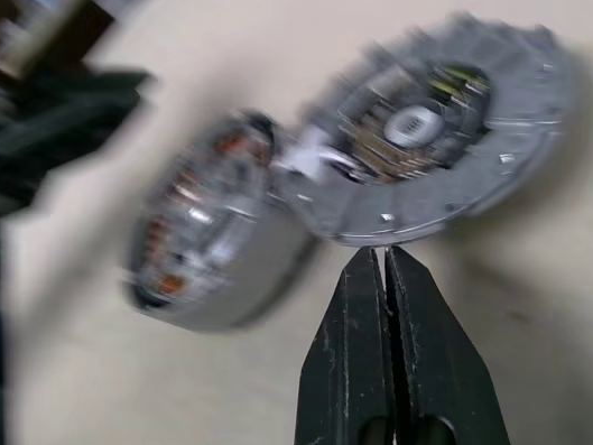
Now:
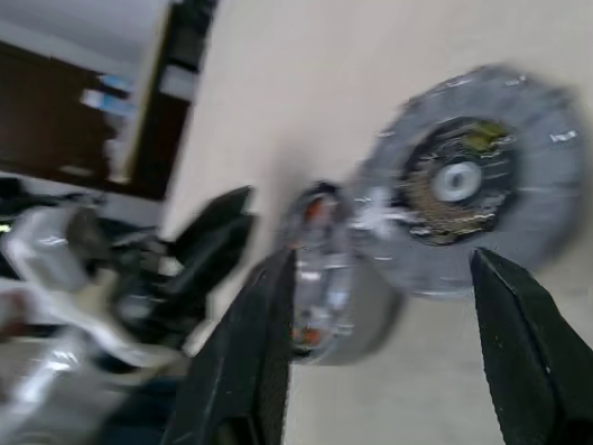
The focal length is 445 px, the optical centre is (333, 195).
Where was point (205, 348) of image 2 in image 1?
on the gripper
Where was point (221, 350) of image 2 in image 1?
on the gripper
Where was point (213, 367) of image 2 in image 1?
on the gripper
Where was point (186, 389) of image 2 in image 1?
on the gripper
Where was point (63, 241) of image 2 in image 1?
out of view
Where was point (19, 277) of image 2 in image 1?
out of view
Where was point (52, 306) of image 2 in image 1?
out of view
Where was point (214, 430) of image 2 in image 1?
on the gripper
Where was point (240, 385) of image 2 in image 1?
on the gripper
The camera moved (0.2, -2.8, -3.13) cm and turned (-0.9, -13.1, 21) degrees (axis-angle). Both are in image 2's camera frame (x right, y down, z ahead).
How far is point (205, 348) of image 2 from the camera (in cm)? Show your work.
Match in image 1: it moves with the camera, so can't triangulate
Depth by eye ≈ 7.1 cm
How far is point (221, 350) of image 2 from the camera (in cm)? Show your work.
Match in image 1: it moves with the camera, so can't triangulate
Depth by eye ≈ 6.9 cm
